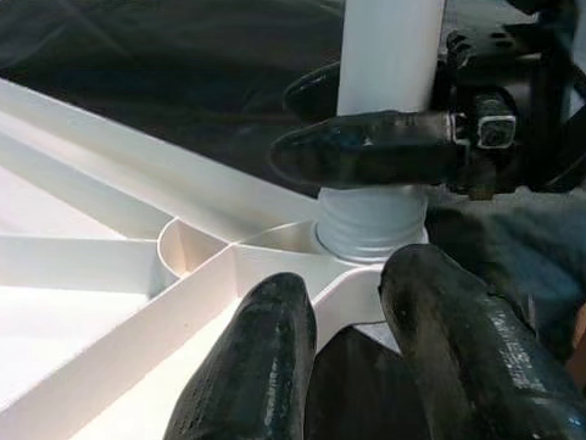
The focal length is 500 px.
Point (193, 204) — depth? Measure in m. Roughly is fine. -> 0.26m
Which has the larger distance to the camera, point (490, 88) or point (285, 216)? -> point (285, 216)
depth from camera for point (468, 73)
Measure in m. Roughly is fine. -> 0.17m
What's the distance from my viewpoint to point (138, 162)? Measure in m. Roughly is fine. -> 0.29m
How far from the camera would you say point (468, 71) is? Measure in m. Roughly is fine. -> 0.17m
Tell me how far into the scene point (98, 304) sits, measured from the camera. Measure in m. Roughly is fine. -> 0.21m
